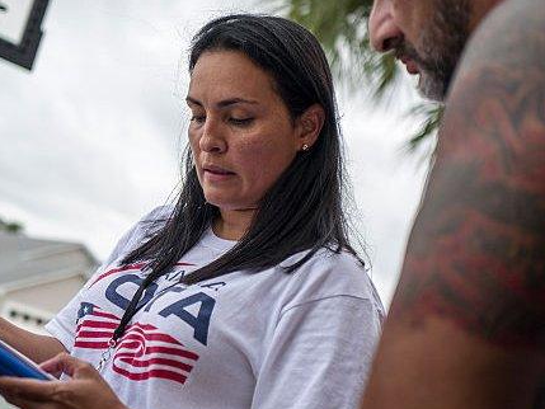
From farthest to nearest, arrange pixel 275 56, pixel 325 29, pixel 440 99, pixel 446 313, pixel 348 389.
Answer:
pixel 325 29
pixel 275 56
pixel 348 389
pixel 440 99
pixel 446 313

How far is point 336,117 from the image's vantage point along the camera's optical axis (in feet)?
6.58

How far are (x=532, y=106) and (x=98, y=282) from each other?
1321 millimetres

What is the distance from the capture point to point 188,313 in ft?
5.37

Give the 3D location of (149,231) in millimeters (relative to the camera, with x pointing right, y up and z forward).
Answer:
(-304, -67, 2119)

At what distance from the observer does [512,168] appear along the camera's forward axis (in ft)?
2.65

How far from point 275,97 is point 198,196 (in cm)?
33

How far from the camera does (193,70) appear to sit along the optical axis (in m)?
1.96

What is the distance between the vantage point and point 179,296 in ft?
5.55

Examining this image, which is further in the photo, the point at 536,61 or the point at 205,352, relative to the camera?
the point at 205,352

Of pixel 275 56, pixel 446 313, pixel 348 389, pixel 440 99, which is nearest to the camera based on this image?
pixel 446 313

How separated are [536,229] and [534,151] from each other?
7 cm

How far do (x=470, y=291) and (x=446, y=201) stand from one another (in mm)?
90

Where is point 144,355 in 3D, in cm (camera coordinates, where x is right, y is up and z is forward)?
(-24, -28, 162)

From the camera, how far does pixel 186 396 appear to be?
5.14ft

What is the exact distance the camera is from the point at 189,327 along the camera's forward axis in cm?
161

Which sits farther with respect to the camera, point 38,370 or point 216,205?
point 216,205

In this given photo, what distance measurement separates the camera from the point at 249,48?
1.91 m

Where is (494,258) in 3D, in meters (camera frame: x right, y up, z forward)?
(0.20, -0.05, 0.80)

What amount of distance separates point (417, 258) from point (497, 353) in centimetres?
11

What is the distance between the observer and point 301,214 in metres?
1.83

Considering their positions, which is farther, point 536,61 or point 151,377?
point 151,377

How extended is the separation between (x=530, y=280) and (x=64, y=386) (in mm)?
767
